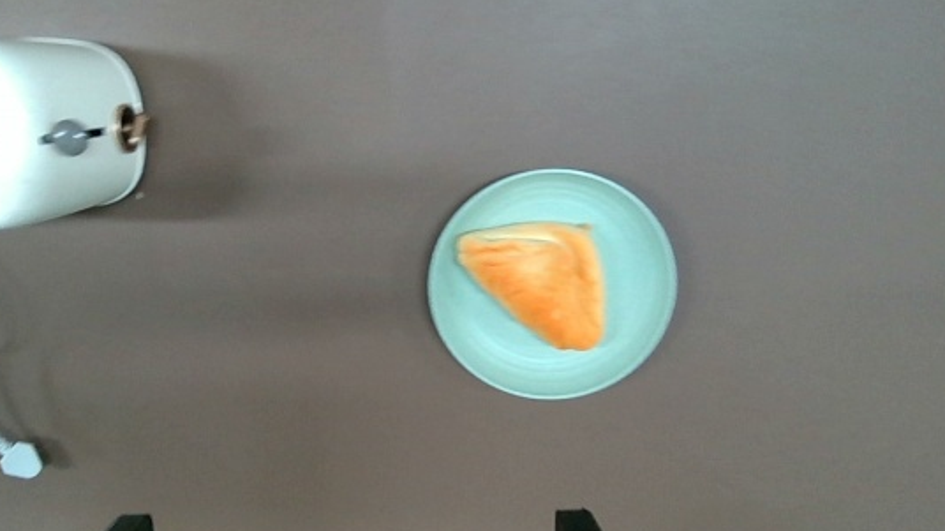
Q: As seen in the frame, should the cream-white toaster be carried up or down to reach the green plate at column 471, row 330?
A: Down
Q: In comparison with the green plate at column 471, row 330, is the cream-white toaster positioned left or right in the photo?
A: Left
